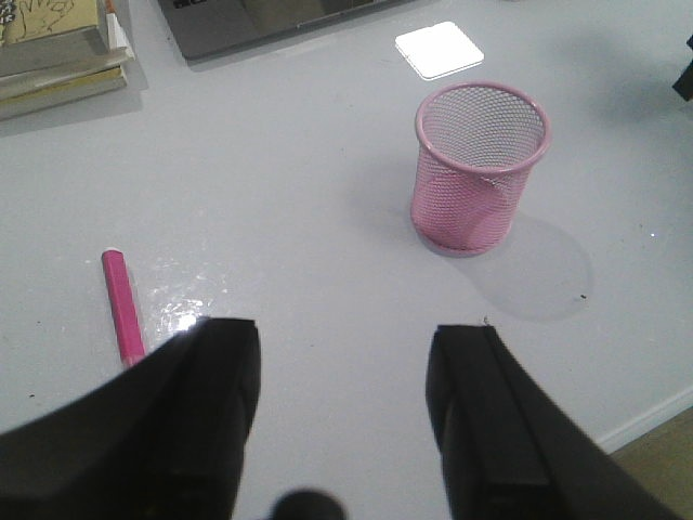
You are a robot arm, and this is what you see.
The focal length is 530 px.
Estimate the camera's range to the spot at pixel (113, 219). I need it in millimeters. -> Somewhere near 441 mm.
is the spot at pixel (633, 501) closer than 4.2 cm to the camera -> no
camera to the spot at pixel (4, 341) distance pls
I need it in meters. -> 0.379 m or so.
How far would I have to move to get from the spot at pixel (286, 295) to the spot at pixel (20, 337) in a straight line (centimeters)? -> Estimated: 19.0 cm.
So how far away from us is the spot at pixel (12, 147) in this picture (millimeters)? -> Looks like 491 mm.
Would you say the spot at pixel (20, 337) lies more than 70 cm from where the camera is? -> no
